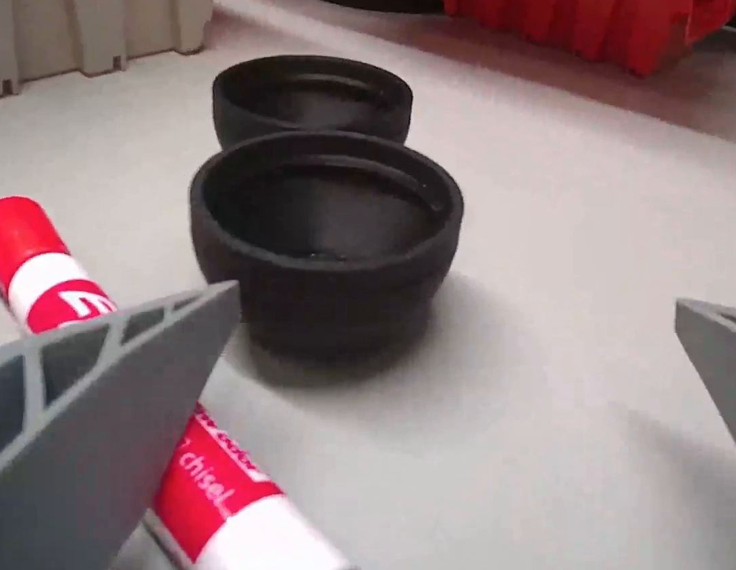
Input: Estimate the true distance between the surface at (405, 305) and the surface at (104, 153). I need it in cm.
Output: 13 centimetres
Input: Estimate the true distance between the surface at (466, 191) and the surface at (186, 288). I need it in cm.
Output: 9 centimetres
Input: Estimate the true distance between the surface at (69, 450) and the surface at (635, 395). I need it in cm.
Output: 11 centimetres
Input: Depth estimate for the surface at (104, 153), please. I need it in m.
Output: 0.21 metres
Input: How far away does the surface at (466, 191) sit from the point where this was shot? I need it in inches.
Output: 8 inches
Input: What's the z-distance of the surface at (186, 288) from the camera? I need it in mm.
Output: 162 millimetres
